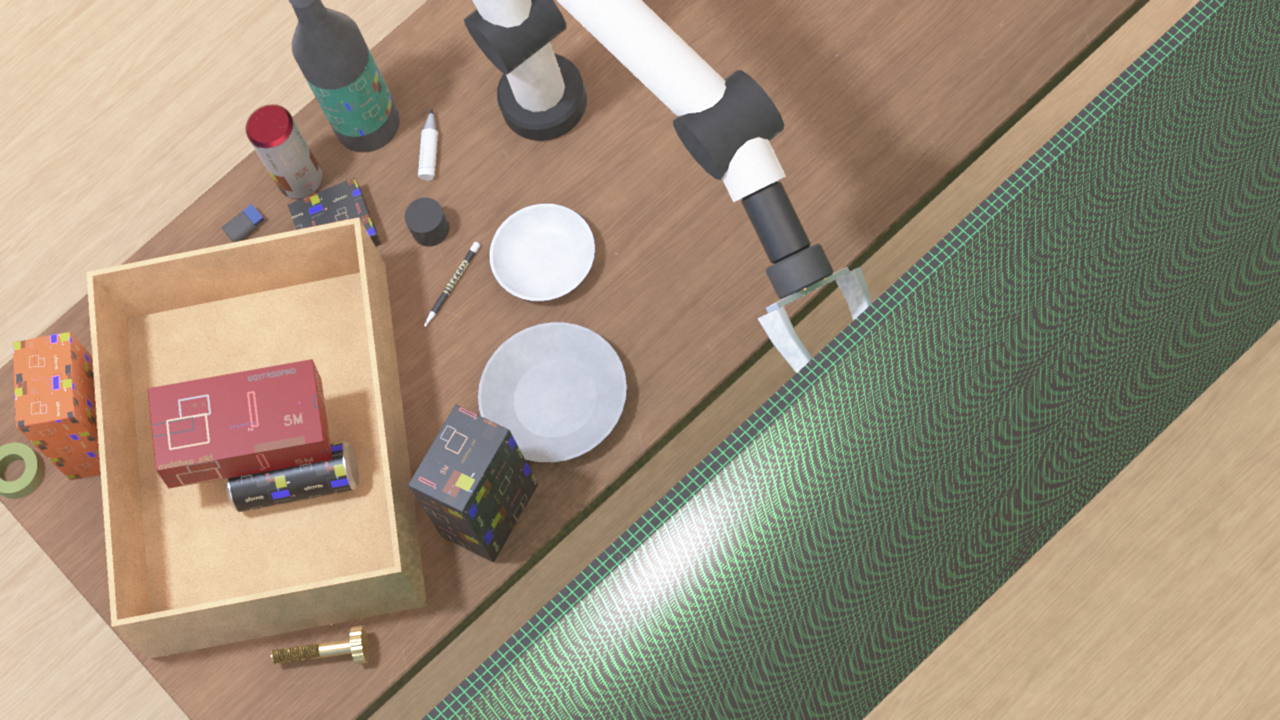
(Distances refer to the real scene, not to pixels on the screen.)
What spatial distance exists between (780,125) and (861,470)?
36.8cm

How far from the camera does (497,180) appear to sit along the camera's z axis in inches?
112.15

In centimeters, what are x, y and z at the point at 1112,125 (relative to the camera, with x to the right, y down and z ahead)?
(44.5, -22.1, 241.4)

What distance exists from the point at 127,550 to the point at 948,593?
107.5 cm

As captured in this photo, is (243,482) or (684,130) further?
(243,482)

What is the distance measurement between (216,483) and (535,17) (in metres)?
0.605

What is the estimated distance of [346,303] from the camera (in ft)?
9.231

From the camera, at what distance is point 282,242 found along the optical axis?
273.2 cm

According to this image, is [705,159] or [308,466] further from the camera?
[308,466]

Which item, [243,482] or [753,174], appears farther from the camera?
[243,482]

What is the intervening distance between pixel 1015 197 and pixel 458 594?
733 millimetres

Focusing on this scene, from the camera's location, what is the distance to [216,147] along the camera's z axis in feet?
12.522

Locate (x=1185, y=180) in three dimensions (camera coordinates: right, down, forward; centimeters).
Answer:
(57.7, -19.0, 271.0)

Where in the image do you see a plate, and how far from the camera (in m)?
(554, 390), 2.739 m

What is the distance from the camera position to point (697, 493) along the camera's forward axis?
2295 millimetres

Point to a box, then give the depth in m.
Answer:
(474, 483), 2.536 m

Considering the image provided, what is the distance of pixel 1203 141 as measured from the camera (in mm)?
2659

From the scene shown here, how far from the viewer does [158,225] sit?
378.0 cm

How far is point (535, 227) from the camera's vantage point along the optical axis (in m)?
2.812
